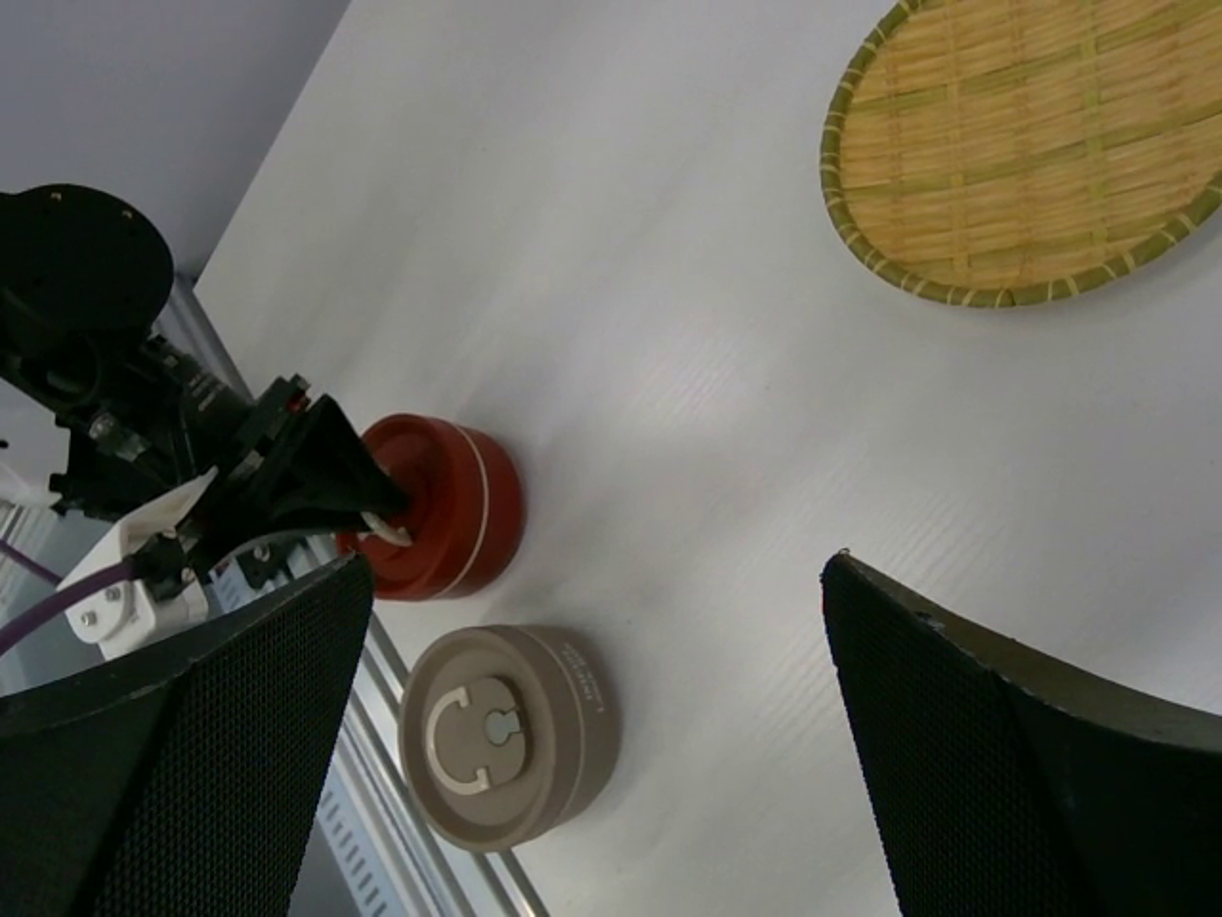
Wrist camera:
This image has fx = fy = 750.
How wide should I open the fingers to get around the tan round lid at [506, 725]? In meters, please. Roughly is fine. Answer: 0.12
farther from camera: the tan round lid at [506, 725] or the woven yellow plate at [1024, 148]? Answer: tan round lid
